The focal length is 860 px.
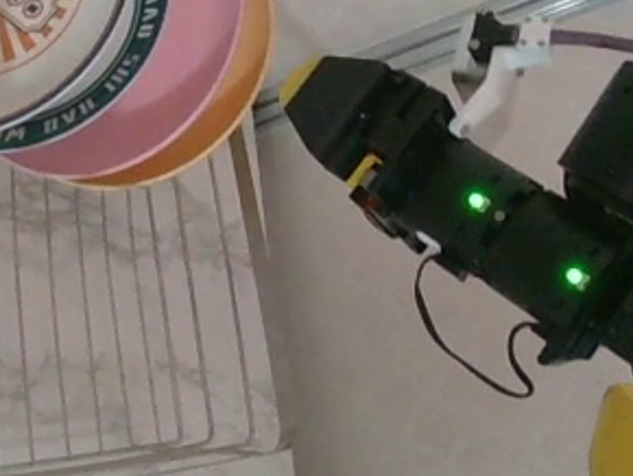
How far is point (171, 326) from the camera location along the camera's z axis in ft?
2.276

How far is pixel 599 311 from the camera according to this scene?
0.389 m

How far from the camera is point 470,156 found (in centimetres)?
43.7

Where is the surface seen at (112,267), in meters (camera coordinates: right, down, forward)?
(-0.154, 0.022, 0.641)

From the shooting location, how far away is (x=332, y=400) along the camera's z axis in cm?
87.3

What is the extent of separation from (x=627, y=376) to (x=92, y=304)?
454 millimetres

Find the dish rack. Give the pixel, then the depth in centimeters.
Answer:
[68,339], 58.0 centimeters

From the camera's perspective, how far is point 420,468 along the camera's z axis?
0.818 meters

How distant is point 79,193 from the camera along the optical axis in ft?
2.067

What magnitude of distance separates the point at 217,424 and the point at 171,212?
0.181 meters

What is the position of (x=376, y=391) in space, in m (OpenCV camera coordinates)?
(0.057, 0.149, 0.855)

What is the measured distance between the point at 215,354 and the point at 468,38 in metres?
0.394

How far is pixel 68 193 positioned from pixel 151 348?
0.136m

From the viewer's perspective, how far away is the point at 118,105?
483 mm

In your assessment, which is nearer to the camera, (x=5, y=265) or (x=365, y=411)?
(x=5, y=265)

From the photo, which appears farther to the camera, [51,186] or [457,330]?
[457,330]

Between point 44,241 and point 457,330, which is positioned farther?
point 457,330

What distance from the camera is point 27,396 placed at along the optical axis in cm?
53.2
